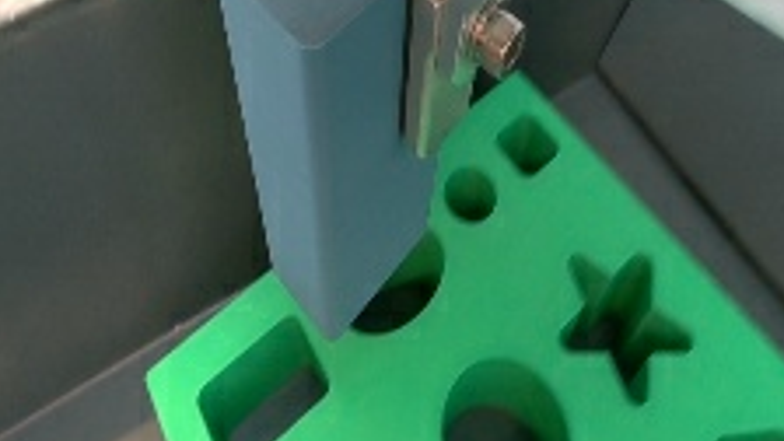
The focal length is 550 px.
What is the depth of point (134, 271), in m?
0.29
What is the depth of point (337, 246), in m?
0.15
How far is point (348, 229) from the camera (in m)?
0.15
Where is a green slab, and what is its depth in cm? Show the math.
Position in the image: (561, 302)
Edge pixels: (180, 348), (771, 348)
Span in pixels = 771 - 180 = 591 px
Real span ≈ 26.0 cm
Depth = focal length × real span / span in pixels = 550 × 26.0 / 591 = 24.2 cm
